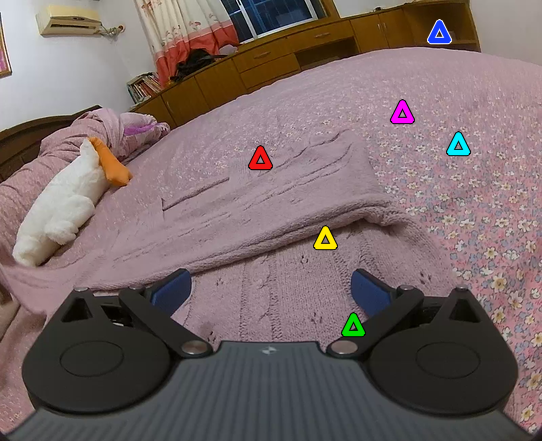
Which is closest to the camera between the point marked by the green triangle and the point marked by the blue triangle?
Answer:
point marked by the green triangle
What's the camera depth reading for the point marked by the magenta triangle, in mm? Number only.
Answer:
318
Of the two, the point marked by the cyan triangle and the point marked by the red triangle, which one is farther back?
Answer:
point marked by the red triangle
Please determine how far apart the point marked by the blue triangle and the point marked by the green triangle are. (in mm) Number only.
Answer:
2692
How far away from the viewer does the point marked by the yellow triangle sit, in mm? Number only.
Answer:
186
